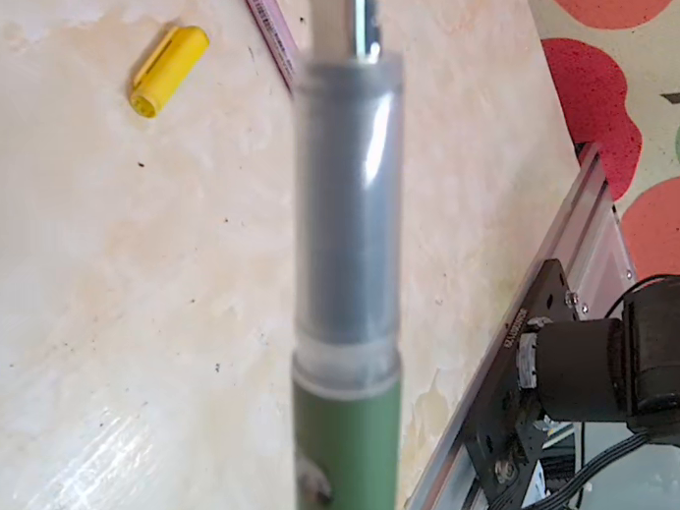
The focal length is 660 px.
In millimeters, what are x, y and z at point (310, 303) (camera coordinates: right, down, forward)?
(-3, 4, 65)

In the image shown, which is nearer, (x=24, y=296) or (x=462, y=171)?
(x=24, y=296)

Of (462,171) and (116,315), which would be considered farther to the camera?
(462,171)

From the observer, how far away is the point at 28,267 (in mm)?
203

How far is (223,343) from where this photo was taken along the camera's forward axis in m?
0.261

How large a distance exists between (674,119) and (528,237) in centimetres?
24.6

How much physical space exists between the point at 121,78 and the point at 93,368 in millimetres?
96

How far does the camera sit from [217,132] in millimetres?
271

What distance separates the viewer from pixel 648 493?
0.654 m

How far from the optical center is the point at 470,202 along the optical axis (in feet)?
1.460

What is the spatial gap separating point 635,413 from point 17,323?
1.110 feet

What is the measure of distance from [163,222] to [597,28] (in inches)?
21.21

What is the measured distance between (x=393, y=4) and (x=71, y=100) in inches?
9.27

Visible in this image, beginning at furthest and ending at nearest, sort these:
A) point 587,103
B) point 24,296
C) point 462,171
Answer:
1. point 587,103
2. point 462,171
3. point 24,296

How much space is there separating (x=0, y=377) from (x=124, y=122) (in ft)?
0.298

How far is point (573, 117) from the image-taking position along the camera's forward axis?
685 millimetres

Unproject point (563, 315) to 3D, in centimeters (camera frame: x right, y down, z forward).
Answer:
(17.4, 4.2, 52.2)

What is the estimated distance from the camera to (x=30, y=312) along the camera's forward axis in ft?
0.664

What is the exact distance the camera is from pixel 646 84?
635 mm

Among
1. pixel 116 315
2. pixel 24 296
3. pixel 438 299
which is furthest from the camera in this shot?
pixel 438 299

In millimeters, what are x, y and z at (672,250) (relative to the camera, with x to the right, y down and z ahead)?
(353, -8, 702)

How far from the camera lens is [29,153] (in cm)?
20.7
